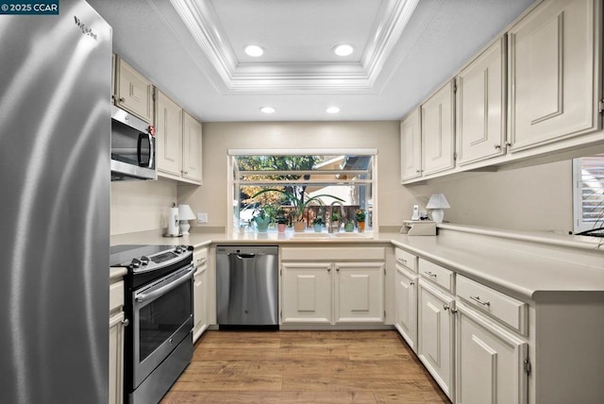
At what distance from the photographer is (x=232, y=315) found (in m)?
2.98

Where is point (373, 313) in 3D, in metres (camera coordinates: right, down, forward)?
(0.67, 1.05, 2.96)

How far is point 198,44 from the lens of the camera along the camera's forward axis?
6.35 ft

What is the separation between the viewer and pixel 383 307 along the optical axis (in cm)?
295

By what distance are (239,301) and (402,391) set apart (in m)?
1.58

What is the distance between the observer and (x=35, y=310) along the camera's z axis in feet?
2.43

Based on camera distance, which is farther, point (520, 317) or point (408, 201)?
point (408, 201)

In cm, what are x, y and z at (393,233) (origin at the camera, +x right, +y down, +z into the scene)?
(101, 35, 349)

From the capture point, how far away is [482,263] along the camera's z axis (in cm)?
167

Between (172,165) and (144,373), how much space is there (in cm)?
164

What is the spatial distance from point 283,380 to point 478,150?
199 centimetres

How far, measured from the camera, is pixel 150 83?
237cm

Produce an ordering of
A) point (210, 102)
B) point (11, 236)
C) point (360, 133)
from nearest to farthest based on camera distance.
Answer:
point (11, 236), point (210, 102), point (360, 133)

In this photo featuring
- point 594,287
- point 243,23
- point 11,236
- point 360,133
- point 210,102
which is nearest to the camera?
point 11,236

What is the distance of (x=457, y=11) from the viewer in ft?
5.28

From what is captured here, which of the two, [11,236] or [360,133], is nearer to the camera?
[11,236]

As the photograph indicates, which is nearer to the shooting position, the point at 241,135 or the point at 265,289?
the point at 265,289

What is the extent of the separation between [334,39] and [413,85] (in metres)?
0.78

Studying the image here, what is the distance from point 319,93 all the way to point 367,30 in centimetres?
71

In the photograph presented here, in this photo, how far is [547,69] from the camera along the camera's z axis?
4.73 ft

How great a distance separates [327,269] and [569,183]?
2287mm

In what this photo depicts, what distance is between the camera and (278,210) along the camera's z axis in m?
3.72

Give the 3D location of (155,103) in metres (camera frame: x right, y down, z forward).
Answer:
(-1.14, -0.76, 2.44)
